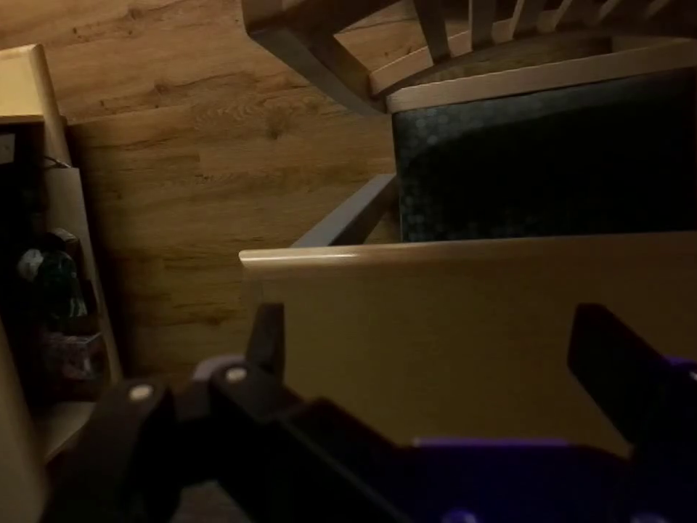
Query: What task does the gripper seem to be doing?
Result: No clear task is visible, as the open gripper is just held over a bare surface.
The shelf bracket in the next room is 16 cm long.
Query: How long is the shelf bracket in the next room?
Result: 16 cm
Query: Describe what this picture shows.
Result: A dim view past a dark gripper shows the rounded edge of a tabletop, a chair with a slatted back and dark seat, a plank floor, and an open drawer or shelf with assorted items on the left.
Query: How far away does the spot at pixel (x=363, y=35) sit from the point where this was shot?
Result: 113.4cm
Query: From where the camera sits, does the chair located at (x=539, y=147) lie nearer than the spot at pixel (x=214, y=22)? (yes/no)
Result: yes
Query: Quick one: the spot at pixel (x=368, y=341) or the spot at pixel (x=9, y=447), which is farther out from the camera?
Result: the spot at pixel (x=9, y=447)
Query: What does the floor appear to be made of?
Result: Wood or wood-look planks
